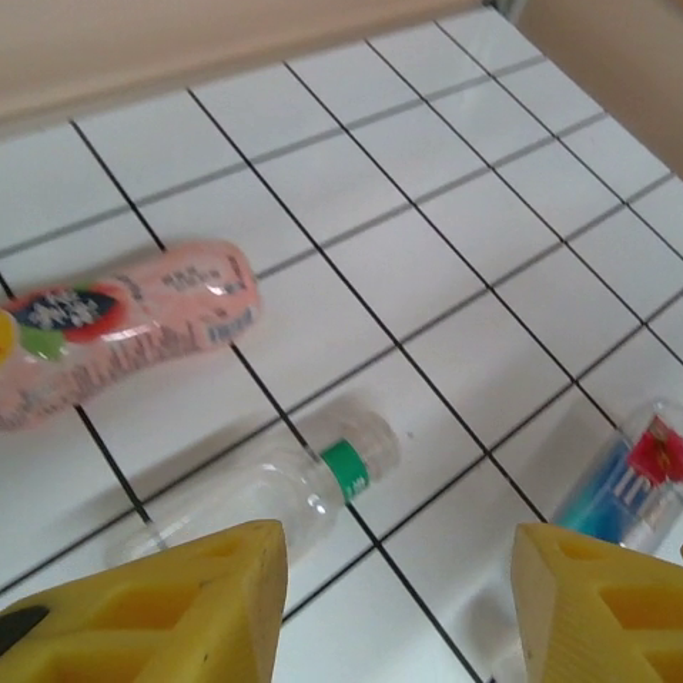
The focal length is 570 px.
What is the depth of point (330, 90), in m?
0.531
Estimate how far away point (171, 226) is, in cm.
41.8
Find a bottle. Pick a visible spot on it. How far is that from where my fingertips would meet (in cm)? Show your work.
Where the fingertips would meet: at (399, 549), depth ≈ 9.4 cm
Bottle: at (40, 354), depth ≈ 28.8 cm
Forward = object depth - fingertip depth = 28.8 - 9.4 = 19.4 cm
Right of the fingertips ≈ -18.1 cm
Down from the fingertips ≈ -2.9 cm
Total distance = √(forward² + right² + down²) = √(19.4² + (-18.1)² + (-2.9)²) = 26.7 cm
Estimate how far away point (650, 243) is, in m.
0.535
